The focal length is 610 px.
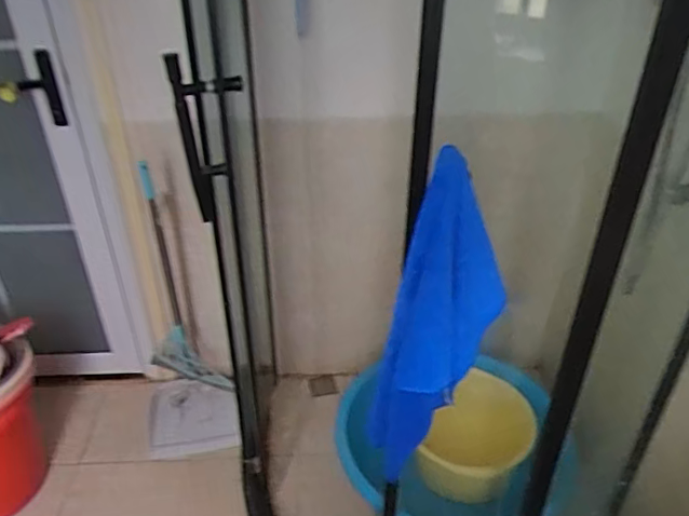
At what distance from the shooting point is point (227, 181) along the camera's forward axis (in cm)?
141.3

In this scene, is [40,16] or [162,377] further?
[162,377]

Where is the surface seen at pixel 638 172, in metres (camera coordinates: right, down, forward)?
(0.298, -0.087, 0.613)

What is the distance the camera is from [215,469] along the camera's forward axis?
1727 millimetres

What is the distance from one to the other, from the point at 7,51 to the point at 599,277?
56.26 inches

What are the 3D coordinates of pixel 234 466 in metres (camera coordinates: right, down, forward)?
(-0.315, 0.600, 1.739)

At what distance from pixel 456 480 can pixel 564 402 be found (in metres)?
0.850

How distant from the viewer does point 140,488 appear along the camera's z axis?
5.530ft

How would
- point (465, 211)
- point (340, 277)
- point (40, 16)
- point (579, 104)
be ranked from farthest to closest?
point (340, 277)
point (579, 104)
point (40, 16)
point (465, 211)

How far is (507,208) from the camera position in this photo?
1751mm

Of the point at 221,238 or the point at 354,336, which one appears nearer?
the point at 221,238

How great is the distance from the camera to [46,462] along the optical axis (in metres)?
1.699

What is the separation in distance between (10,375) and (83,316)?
44.2 centimetres

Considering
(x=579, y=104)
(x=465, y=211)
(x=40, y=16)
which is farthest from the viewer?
(x=579, y=104)

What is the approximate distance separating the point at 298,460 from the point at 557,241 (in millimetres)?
1003

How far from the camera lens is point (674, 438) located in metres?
1.157

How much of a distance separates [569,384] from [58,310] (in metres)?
1.593

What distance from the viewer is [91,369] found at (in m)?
2.006

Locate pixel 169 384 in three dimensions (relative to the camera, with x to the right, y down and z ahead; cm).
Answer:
(-56.1, 40.5, 193.4)

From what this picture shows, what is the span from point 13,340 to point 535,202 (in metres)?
1.461

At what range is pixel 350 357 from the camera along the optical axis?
2.112 m

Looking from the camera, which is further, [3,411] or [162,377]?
[162,377]

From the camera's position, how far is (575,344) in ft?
2.455
